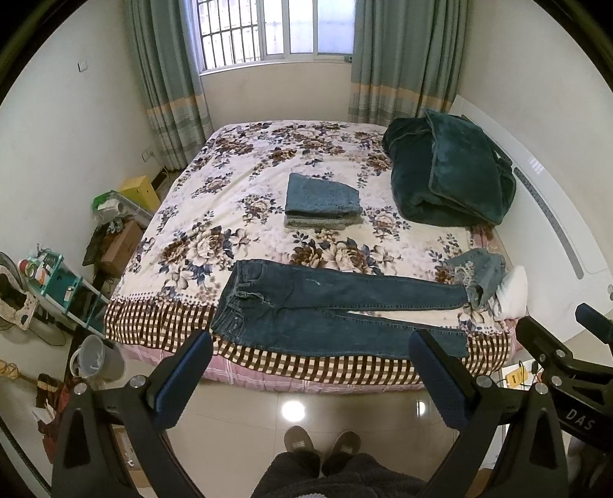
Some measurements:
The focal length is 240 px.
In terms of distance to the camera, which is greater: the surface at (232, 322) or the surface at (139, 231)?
The surface at (139, 231)
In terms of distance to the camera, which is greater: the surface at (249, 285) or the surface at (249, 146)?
The surface at (249, 146)
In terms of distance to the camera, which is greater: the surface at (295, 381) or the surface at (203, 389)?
The surface at (203, 389)
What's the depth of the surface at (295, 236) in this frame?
Around 0.972 m
